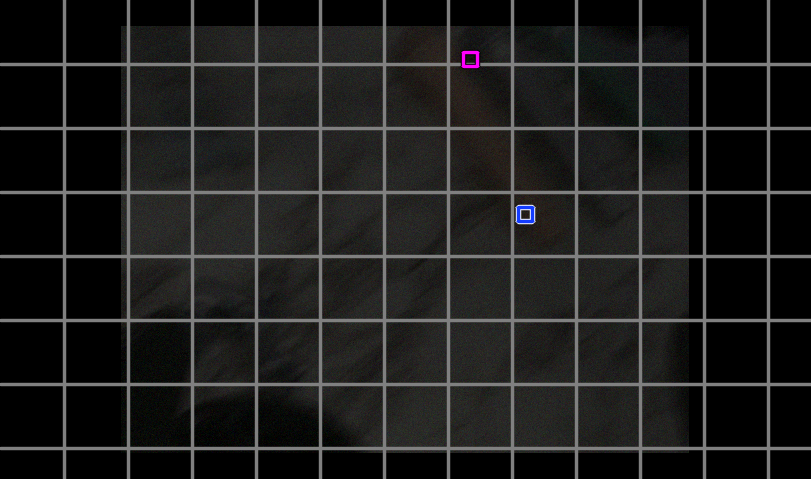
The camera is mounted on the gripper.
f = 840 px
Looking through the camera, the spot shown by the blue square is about 682 mm away.
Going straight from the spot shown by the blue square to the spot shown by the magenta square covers 197 mm.
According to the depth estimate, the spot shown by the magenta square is 801 mm from the camera.
